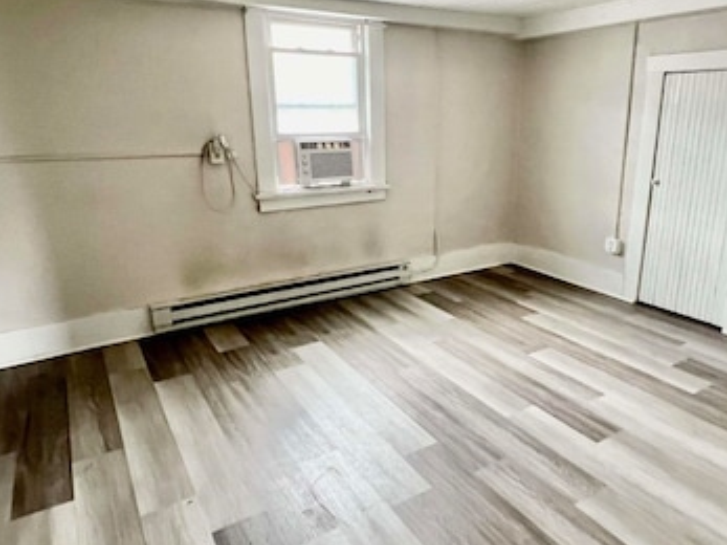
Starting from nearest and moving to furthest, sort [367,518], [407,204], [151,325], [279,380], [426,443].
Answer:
1. [367,518]
2. [426,443]
3. [279,380]
4. [151,325]
5. [407,204]

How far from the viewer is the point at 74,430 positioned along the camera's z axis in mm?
2711

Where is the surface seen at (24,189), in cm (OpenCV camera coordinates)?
(-193, -49, 334)

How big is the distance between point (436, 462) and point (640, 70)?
3.29 meters

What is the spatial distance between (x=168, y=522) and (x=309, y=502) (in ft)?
1.66

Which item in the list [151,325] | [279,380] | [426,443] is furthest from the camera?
[151,325]

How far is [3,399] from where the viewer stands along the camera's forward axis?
3057mm

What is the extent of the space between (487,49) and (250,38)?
215cm

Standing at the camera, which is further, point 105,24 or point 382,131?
point 382,131

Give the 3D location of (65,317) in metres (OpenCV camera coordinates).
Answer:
(-1.81, 0.27, 3.58)

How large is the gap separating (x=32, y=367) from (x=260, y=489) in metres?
1.99

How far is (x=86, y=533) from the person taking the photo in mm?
2051

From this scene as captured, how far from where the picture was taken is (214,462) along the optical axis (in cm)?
239

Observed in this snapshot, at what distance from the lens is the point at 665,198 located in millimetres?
3590

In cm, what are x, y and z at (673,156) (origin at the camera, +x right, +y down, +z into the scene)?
(232, -86, 348)

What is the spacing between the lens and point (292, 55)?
153 inches

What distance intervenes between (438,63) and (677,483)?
3.64 m

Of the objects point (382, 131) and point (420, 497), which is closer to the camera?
point (420, 497)

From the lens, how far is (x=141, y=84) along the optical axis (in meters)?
3.47

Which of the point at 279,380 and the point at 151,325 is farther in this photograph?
the point at 151,325

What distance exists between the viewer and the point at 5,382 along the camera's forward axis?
128 inches

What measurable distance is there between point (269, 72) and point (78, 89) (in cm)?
116

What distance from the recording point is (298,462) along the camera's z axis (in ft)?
7.71
